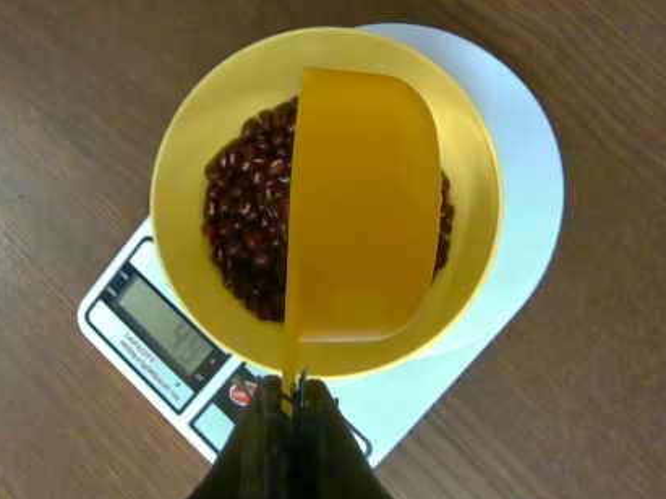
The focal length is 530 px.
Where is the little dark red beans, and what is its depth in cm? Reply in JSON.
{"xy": [247, 237], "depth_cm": 20.7}
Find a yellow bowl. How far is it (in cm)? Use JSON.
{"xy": [174, 164], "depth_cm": 19.2}
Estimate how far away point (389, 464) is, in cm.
24.7
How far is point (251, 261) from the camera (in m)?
0.21
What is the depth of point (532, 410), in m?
0.24
